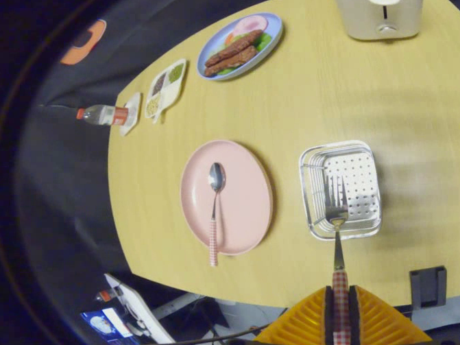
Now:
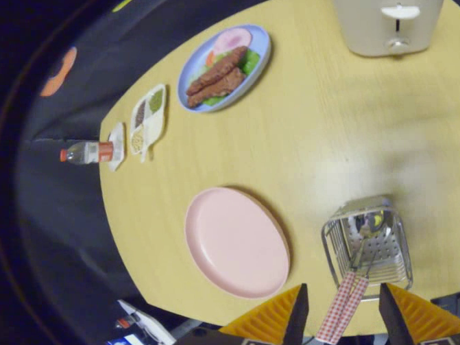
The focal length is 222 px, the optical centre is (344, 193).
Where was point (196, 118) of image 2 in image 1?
[210, 86]
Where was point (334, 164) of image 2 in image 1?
[324, 127]
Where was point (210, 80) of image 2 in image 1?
[228, 54]
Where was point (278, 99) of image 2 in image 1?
[284, 73]
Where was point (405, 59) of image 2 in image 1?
[395, 44]
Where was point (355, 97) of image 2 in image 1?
[350, 73]
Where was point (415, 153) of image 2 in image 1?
[399, 121]
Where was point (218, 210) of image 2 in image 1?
[215, 161]
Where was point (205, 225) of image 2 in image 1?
[199, 182]
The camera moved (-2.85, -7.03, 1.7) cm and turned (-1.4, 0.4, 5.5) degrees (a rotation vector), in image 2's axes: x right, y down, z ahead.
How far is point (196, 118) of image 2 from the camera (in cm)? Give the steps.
Match in image 1: (210, 86)
Lens distortion: too large to triangulate
Depth by eye ≈ 31.4 cm
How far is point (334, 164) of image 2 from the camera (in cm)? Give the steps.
Match in image 1: (324, 127)
Lens distortion: too large to triangulate
Depth by eye ≈ 28.9 cm
